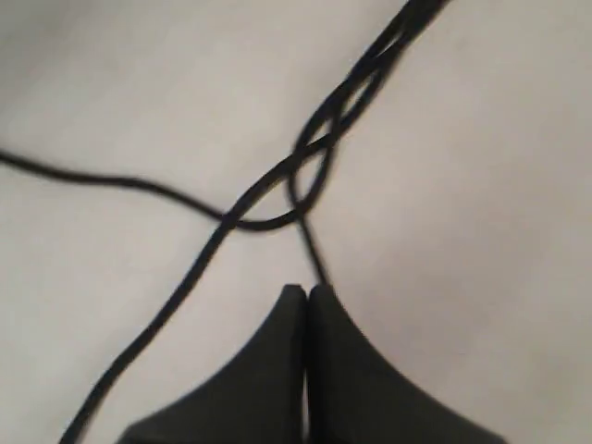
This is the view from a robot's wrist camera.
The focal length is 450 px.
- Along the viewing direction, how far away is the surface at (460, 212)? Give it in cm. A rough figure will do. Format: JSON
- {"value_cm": 27}
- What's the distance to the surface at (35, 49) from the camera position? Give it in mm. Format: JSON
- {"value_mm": 292}
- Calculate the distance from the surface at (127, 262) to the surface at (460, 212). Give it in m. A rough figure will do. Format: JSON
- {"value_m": 0.19}
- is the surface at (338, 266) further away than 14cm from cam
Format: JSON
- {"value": true}
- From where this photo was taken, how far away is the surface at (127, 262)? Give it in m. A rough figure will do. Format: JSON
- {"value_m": 0.26}
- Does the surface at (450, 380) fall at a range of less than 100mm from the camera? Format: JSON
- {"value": false}
